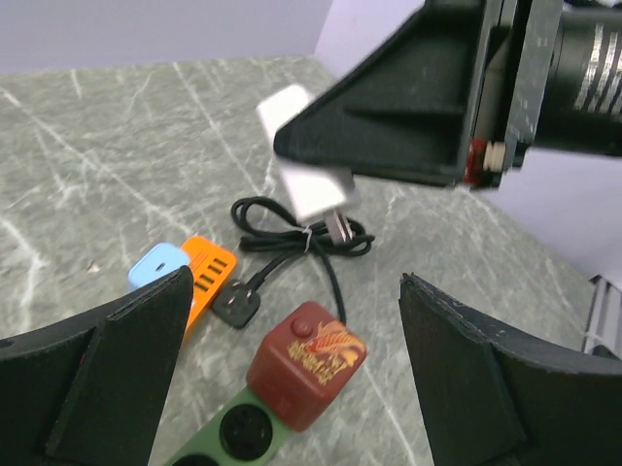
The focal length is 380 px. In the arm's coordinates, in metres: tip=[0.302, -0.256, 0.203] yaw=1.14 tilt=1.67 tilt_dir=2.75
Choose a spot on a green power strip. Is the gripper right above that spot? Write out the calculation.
Green power strip: pixel (245, 413)
Going straight down, the gripper lands at: (216, 421)
Offset right in the picture ~ 0.019 m
Offset up in the picture ~ 0.007 m
Picture right, in the arm's axes = (cos(yaw), sin(yaw)) = (cos(1.14), sin(1.14)) = (0.418, 0.909)
Picture up, in the arm's axes = (-sin(yaw), cos(yaw)) = (-0.909, 0.418)
Move = offset right * picture right + offset up * picture up = 0.019 * (0.418, 0.909) + 0.007 * (-0.909, 0.418) = (0.002, 0.020) m
Target = tip + move = (0.302, -0.256) + (0.002, 0.020) = (0.304, -0.236) m
Distance to move = sqrt(0.002**2 + 0.020**2) = 0.02010 m
Lined up (within 0.02 m)? 0.02010 >= 0.02, so no
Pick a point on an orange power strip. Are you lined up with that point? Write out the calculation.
Orange power strip: pixel (212, 262)
Going straight down, the gripper lands at: (216, 421)
Offset right in the picture ~ -0.029 m
Offset up in the picture ~ 0.128 m
Picture right, in the arm's axes = (cos(yaw), sin(yaw)) = (cos(1.14), sin(1.14)) = (0.418, 0.909)
Picture up, in the arm's axes = (-sin(yaw), cos(yaw)) = (-0.909, 0.418)
Move = offset right * picture right + offset up * picture up = -0.029 * (0.418, 0.909) + 0.128 * (-0.909, 0.418) = (-0.128, 0.027) m
Target = tip + move = (0.302, -0.256) + (-0.128, 0.027) = (0.174, -0.229) m
Distance to move = sqrt((-0.128)**2 + 0.027**2) = 0.131 m
Lined up (within 0.02 m)? 0.131 >= 0.02, so no
